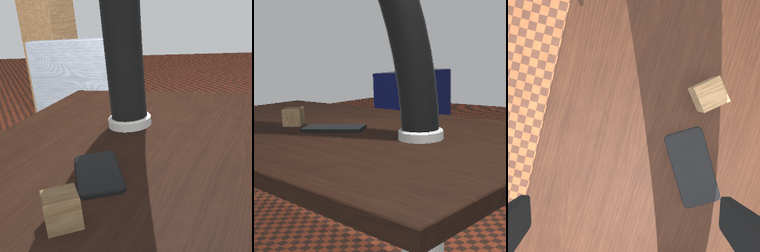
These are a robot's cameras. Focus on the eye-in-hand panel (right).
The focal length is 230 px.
Say whether the phone at x=692, y=167 is located less than 300mm from the camera that shot this. Yes or no?
no

depth of the cube at x=709, y=94
Give it in millimetres.
364mm

Between the cube at x=709, y=94 and the phone at x=692, y=167, how far is it? Give it in millimetres.
136mm

Which one's further back, the spot at x=537, y=137 or the spot at x=582, y=36?
the spot at x=537, y=137

Distance of the spot at x=516, y=141 from the lens? Give it in millimetres.
1046mm

